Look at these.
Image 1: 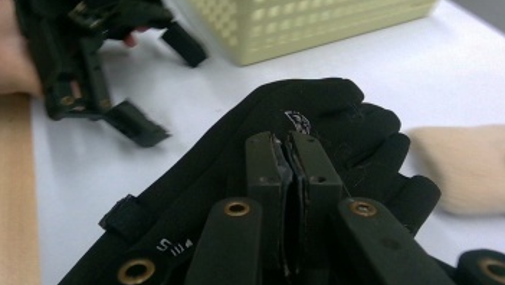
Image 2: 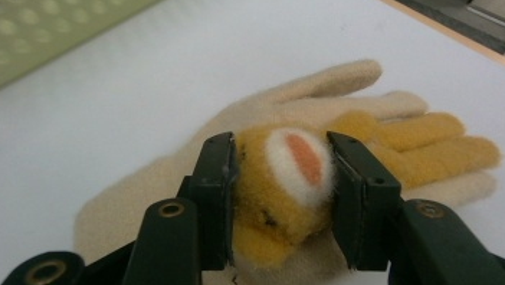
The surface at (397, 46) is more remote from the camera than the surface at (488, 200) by 0.066 m.
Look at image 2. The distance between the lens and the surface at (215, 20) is 0.255 m.
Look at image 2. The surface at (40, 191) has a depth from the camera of 0.179 m.
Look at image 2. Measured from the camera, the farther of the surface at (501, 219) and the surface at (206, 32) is the surface at (206, 32).
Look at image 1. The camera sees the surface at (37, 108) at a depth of 0.247 m.
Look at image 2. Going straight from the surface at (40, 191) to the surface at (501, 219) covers 0.258 m.
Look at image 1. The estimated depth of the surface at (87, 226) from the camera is 0.191 m.
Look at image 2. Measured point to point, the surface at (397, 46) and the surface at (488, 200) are 0.127 m apart.
